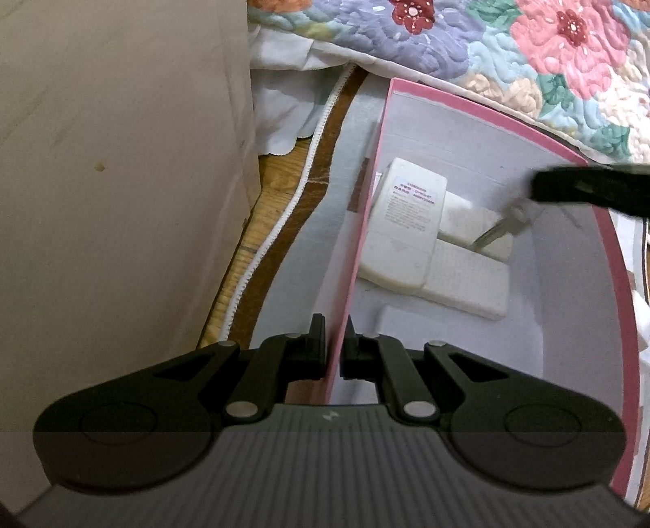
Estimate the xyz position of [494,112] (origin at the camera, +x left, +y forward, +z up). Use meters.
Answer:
(-0.138, 0.203, 0.118)

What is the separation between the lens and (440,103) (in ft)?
0.70

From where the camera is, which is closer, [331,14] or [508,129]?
[331,14]

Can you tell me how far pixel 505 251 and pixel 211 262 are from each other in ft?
0.83

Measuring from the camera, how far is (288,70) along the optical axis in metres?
0.24

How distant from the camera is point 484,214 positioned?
10.47 inches

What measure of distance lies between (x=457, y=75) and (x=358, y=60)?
9.7 centimetres

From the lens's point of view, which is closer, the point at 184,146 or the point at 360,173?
the point at 184,146

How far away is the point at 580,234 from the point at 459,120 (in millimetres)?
151

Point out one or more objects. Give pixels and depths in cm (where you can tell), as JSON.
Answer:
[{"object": "keys", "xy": [506, 226]}, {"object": "tall beige cardboard panel", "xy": [121, 171], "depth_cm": 9.3}, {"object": "pink box", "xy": [477, 111], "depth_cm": 20.8}]

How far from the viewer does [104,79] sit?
6.6 cm

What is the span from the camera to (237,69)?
0.15 m

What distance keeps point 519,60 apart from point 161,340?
15.37 inches

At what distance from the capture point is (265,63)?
0.20 meters

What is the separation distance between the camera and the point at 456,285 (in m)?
0.23

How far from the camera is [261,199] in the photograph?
276mm

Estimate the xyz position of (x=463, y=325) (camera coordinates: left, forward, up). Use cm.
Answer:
(-11.0, 22.3, -5.8)

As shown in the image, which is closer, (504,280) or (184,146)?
(184,146)
